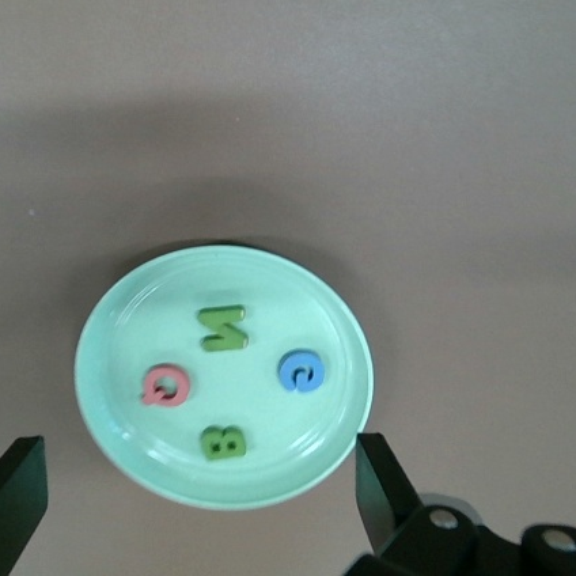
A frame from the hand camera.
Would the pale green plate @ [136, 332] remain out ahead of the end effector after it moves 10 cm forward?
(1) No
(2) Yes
(2) Yes
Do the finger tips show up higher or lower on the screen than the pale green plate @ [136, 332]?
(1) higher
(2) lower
(2) lower
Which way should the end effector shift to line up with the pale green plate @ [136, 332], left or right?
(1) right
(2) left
(2) left
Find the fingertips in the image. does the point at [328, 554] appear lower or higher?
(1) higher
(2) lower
(2) lower
